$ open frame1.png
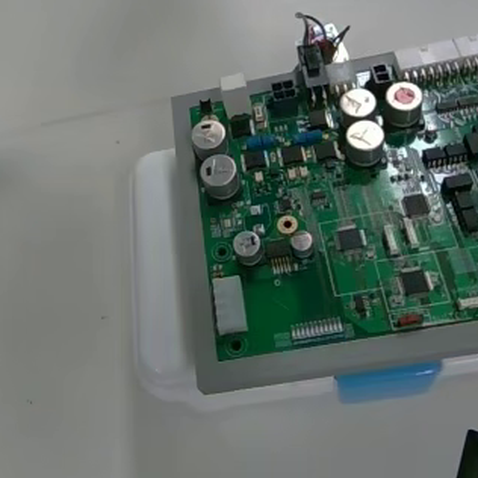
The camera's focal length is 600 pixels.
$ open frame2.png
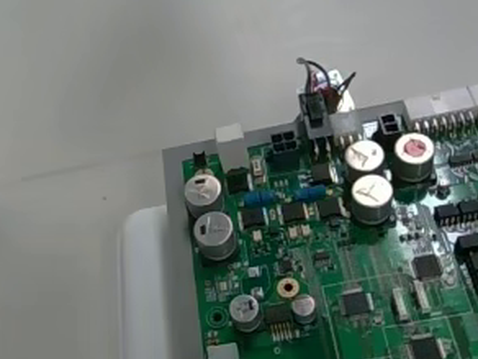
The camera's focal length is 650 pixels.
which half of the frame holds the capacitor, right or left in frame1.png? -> right
